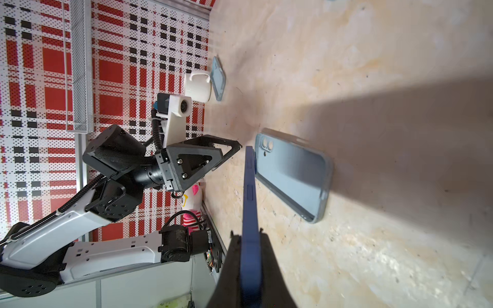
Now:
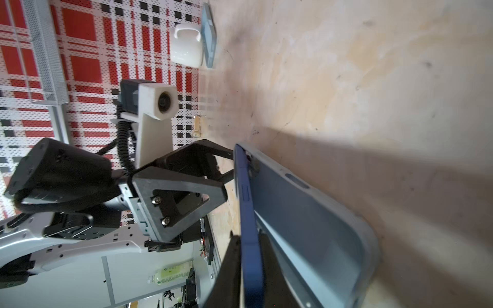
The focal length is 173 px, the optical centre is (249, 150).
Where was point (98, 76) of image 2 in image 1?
[120, 110]
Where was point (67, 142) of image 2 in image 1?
[85, 166]
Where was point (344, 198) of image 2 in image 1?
[317, 149]
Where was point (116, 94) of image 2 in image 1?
[132, 125]
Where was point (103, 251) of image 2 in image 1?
[122, 256]
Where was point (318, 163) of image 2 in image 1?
[303, 137]
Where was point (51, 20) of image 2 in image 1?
[91, 68]
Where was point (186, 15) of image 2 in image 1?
[195, 64]
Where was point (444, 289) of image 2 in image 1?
[354, 166]
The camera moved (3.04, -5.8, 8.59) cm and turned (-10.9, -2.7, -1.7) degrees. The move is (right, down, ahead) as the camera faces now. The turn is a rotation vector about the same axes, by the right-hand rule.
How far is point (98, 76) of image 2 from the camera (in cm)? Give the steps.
In image 1: (120, 110)
Lens distortion: small
With the camera's turn undone = (120, 110) rotated by (10.9, 2.7, 1.7) degrees = (126, 71)
Parallax in x = 126 - 98 = 28 px
Pixels from centre = 126 - 249 = -123 px
Depth = (focal length * move right - pixels from centre * move ahead) / parallax = (173 * 3.04 - (-123) * 8.59) / 28 = (525.92 - (-1056.57)) / 28 = 1582.49 / 28 = 56.5 cm
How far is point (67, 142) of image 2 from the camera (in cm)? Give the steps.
In image 1: (85, 166)
Lens distortion: small
With the camera's turn undone = (85, 166) rotated by (10.9, 2.7, 1.7) degrees = (99, 128)
Parallax in x = 99 - 67 = 32 px
Pixels from centre = 99 - 249 = -150 px
Depth = (focal length * move right - pixels from centre * move ahead) / parallax = (173 * 3.04 - (-150) * 8.59) / 32 = (525.92 - (-1288.5)) / 32 = 1814.42 / 32 = 56.7 cm
